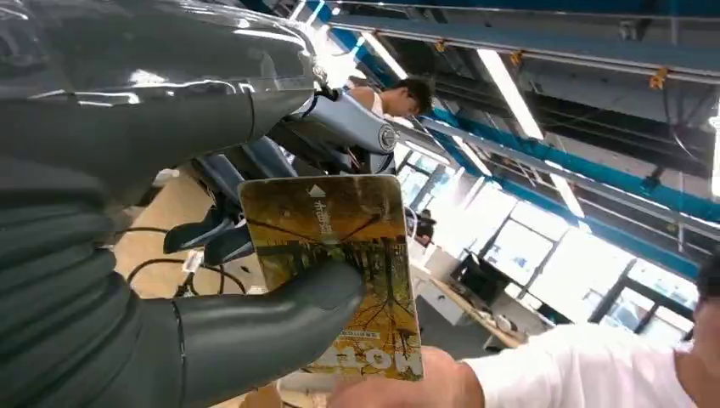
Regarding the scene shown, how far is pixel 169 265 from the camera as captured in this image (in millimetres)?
593
